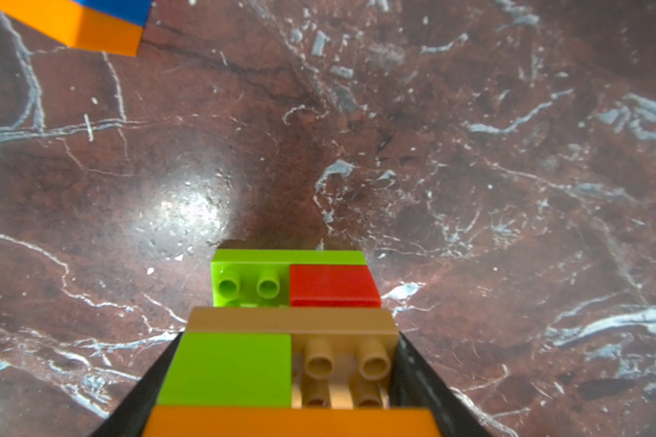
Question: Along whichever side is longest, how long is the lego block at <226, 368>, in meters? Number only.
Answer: 0.032

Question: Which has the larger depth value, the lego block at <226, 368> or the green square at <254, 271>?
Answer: green square

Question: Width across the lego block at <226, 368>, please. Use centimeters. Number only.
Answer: 1.7

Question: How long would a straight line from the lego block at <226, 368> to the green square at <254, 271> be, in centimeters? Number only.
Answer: 4.2

